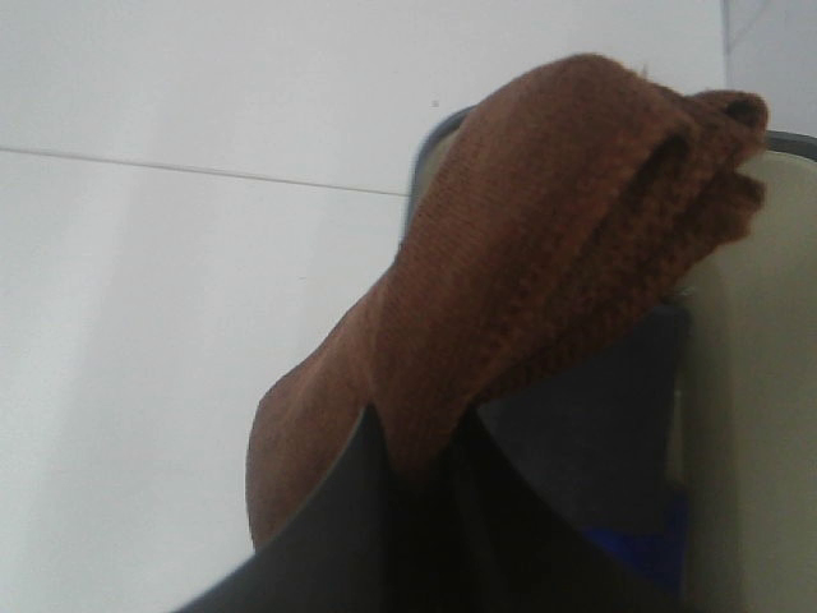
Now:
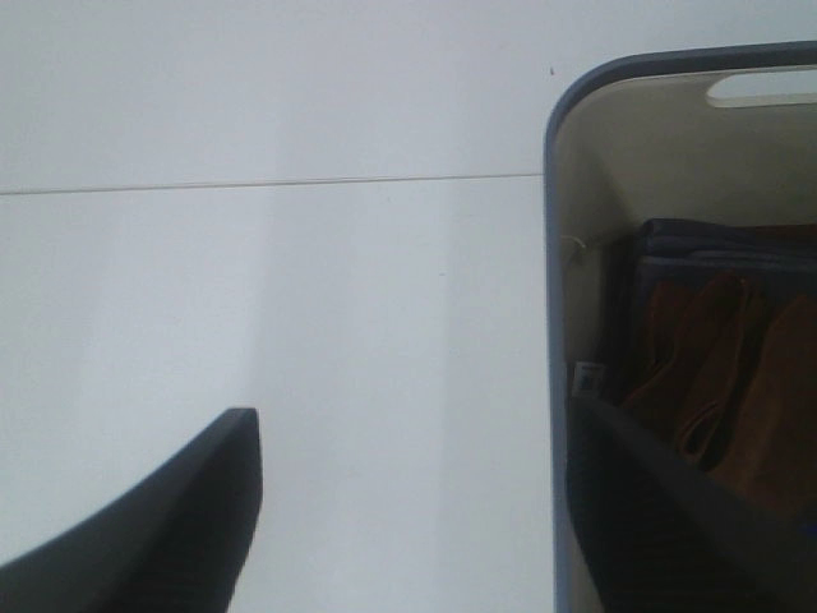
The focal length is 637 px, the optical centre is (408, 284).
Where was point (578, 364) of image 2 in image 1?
hidden
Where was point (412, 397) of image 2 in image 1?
[257, 397]
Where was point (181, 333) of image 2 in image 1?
[11, 307]
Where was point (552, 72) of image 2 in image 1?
[435, 103]
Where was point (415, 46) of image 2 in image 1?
[305, 54]
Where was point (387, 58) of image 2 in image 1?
[275, 59]
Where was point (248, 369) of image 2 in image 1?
[83, 353]
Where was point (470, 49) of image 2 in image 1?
[358, 67]
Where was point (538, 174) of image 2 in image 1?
[406, 196]
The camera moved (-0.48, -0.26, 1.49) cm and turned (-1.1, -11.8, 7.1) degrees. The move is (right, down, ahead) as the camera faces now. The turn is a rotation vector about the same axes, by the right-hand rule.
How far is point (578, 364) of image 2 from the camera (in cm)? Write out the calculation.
In image 1: hidden, so can't triangulate
Estimated depth ≈ 45.3 cm
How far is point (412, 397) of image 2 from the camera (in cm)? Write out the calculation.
In image 1: (257, 397)
Lens distortion: small
Corrected for the turn = (257, 397) rotated by (1.1, 11.8, -7.1) degrees = (405, 391)
Shift in x = 405 − 412 = -7 px, too small to triangulate
Estimated depth ≈ 48.0 cm
